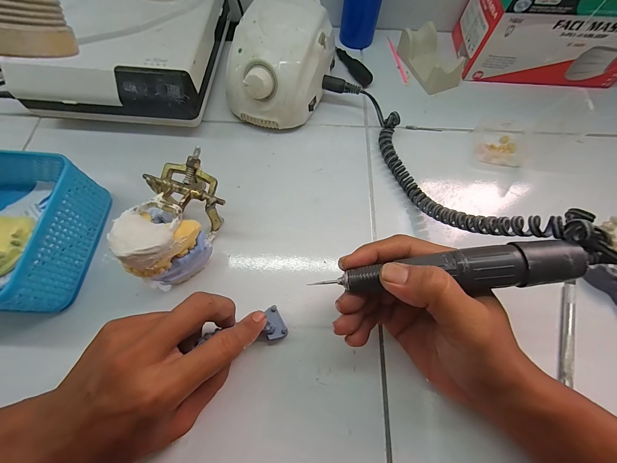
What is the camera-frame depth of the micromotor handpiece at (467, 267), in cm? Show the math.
Edge pixels: (315, 285), (588, 253)
Actual size across the line of sight ≈ 18.7 cm
Size in pixels = √((588 − 315)² + (285 − 253)²) = 275 px
Focal length ≈ 270 px
Distance = focal length × actual size ÷ size in pixels = 270 × 18.7 ÷ 275 = 18.4 cm
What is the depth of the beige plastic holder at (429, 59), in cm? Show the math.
Edge pixels: (406, 28), (452, 88)
Actual size across the line of sight ≈ 10.2 cm
Size in pixels = √((452 − 406)² + (88 − 28)²) = 76 px
Distance = focal length × actual size ÷ size in pixels = 270 × 10.2 ÷ 76 = 36.2 cm
